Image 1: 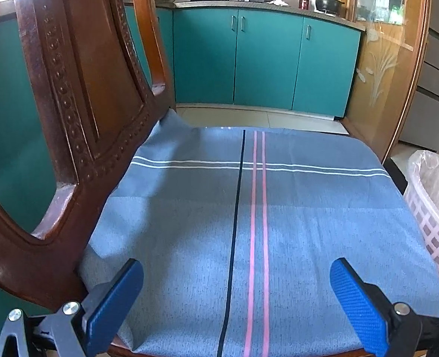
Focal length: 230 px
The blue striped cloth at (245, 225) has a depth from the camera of 25 centimetres.
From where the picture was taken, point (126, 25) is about 23 centimetres away.
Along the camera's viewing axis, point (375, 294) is 7 centimetres out.
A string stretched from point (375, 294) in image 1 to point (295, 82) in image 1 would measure 158 centimetres.
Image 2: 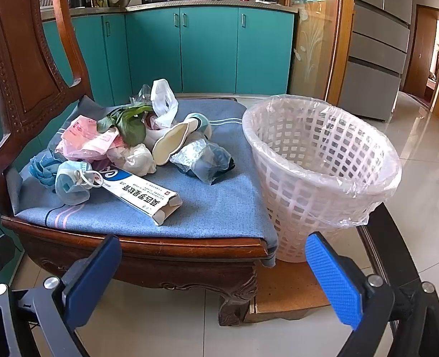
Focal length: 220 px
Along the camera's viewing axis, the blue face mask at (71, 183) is 23 centimetres out.
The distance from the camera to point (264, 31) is 130 centimetres.
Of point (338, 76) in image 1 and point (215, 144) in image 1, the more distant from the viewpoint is point (338, 76) in image 1.
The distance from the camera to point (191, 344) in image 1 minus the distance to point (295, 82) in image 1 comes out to -127 centimetres.
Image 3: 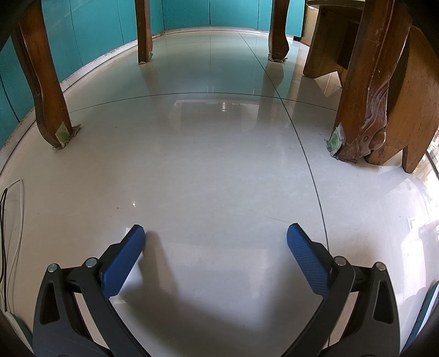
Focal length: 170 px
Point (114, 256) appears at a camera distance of 7 centimetres.
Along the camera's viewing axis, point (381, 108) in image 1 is 102 centimetres out.
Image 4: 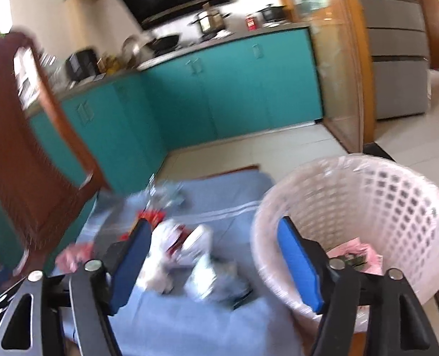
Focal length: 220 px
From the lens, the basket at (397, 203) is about 27 centimetres away.
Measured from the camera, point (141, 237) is 10 centimetres away.
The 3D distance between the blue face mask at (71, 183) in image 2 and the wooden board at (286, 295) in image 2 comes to 45 centimetres.
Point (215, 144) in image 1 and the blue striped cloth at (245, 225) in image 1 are 18 centimetres apart.
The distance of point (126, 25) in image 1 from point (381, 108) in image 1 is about 131 centimetres.
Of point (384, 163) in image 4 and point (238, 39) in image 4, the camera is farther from point (238, 39) in image 4.
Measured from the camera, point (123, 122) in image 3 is 20 centimetres away.
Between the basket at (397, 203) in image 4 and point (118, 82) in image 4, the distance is 142 centimetres.
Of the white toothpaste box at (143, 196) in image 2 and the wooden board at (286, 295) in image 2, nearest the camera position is the white toothpaste box.
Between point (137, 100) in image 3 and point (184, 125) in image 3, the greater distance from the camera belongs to point (137, 100) in image 3.
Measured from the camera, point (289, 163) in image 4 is 124 centimetres away.
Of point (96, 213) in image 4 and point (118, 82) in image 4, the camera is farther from point (118, 82) in image 4.
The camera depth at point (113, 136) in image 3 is 18 centimetres.
